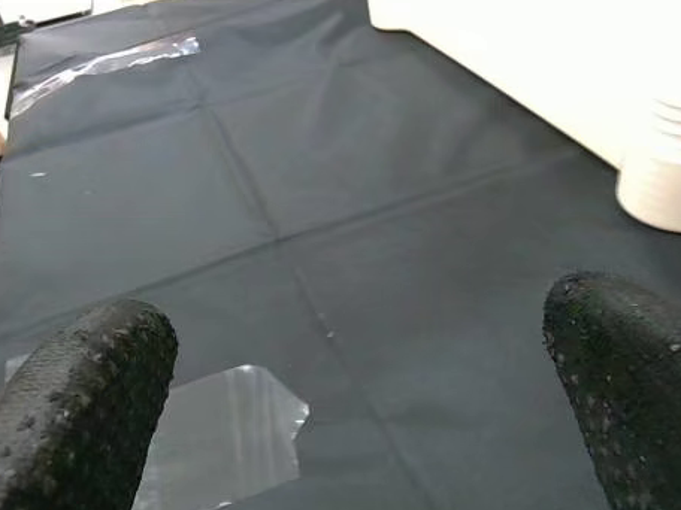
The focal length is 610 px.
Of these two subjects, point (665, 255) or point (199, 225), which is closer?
point (665, 255)

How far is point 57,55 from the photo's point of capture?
0.56m

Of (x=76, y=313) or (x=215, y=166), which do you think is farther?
(x=215, y=166)

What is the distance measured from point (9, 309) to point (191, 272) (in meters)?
0.09

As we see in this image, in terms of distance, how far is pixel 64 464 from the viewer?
0.208 ft

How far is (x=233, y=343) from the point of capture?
0.825 feet

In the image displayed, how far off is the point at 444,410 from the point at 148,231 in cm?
19.2

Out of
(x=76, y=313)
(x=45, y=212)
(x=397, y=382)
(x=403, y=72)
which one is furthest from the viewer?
(x=403, y=72)

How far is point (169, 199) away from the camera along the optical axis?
0.35m

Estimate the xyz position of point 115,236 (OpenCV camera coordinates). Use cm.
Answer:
(-12.2, -1.0, 32.6)

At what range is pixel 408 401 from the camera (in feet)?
0.72

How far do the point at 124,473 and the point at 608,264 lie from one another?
9.13 inches

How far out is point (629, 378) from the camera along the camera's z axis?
0.08 m

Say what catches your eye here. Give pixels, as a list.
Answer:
- crinkled clear plastic sheet (218, 437)

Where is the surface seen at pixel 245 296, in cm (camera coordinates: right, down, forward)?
(-4.3, 1.9, 27.3)

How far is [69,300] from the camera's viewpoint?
0.951 ft

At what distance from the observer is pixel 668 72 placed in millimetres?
245

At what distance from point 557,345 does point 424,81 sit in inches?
13.74
